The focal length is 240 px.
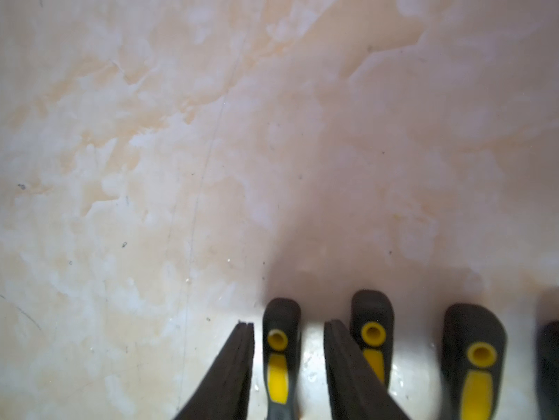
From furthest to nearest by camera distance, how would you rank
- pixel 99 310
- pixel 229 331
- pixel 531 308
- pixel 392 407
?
pixel 99 310
pixel 229 331
pixel 531 308
pixel 392 407

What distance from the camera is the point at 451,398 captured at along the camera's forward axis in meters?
0.083

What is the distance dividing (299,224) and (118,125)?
104mm

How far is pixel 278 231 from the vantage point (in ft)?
0.345

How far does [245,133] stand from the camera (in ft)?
0.344

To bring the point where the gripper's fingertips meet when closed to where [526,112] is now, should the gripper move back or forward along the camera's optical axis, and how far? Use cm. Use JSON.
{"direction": "back", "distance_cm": 1.7}

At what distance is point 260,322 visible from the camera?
111mm

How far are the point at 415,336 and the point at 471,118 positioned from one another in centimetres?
8.1

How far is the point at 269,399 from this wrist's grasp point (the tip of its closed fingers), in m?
0.027

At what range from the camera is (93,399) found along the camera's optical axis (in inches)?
5.68

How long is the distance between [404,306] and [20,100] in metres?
0.224

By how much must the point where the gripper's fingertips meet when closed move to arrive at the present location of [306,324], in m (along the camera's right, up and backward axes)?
(0.009, 0.002, -0.010)

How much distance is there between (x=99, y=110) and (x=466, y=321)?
0.600 ft

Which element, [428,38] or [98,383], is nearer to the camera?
[428,38]

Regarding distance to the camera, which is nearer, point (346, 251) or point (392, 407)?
point (392, 407)

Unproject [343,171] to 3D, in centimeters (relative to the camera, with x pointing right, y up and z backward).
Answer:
(2.6, 1.5, -9.6)

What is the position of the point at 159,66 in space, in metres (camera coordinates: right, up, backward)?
(-0.057, 0.064, -0.112)

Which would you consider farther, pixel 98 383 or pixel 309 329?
pixel 98 383

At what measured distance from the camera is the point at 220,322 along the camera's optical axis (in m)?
0.116

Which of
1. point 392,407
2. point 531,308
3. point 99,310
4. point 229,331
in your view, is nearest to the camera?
point 392,407

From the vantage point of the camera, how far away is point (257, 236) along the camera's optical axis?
4.24 inches

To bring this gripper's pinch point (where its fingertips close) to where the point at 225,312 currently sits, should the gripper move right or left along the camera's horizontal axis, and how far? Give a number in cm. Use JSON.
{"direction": "left", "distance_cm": 2.9}

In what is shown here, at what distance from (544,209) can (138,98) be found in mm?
174

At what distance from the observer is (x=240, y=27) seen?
101 mm

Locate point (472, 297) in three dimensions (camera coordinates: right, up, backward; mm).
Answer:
(73, -31, -88)

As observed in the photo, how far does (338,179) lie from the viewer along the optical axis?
0.317 ft

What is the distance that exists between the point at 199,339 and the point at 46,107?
0.475 feet
